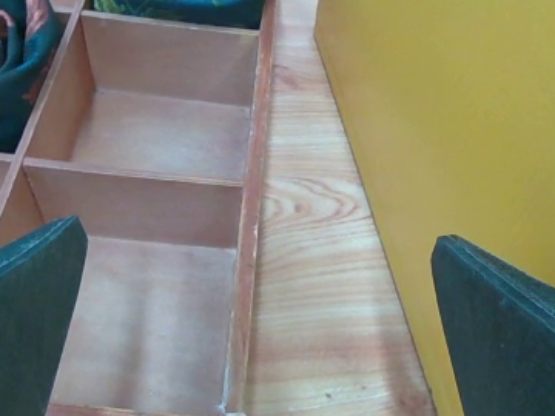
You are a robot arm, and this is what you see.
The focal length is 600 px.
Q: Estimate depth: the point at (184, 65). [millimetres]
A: 283
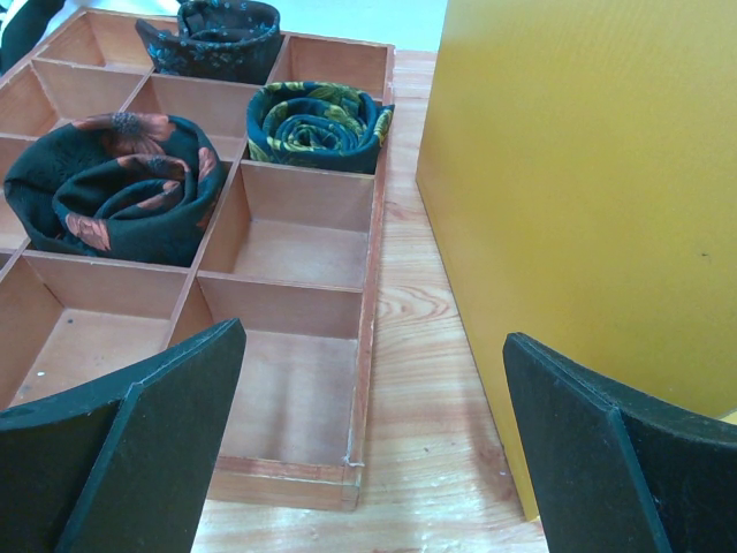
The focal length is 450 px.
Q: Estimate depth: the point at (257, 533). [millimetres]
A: 191
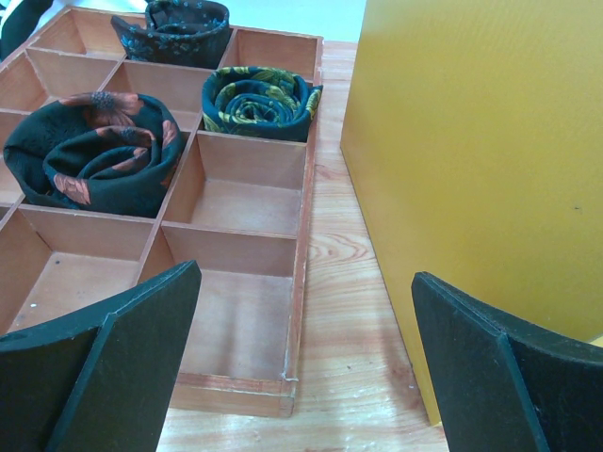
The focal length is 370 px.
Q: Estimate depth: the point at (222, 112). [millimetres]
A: 267
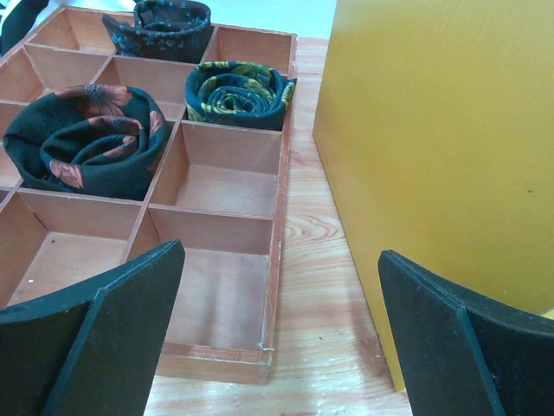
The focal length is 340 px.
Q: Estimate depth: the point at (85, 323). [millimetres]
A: 76
